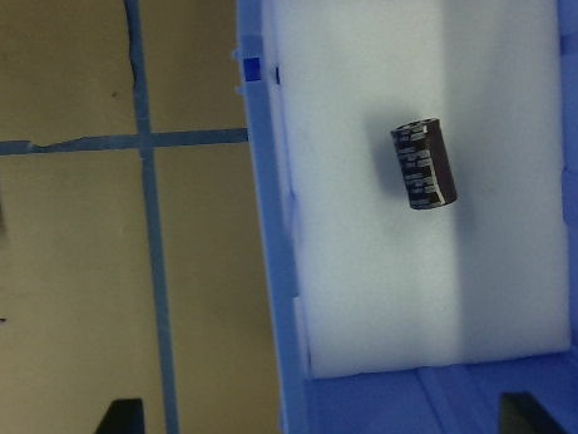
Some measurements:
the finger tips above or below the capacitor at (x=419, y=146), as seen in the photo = below
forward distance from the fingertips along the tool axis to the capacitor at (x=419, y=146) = 8.1 in
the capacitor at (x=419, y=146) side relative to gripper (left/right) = right
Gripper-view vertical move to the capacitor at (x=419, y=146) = up
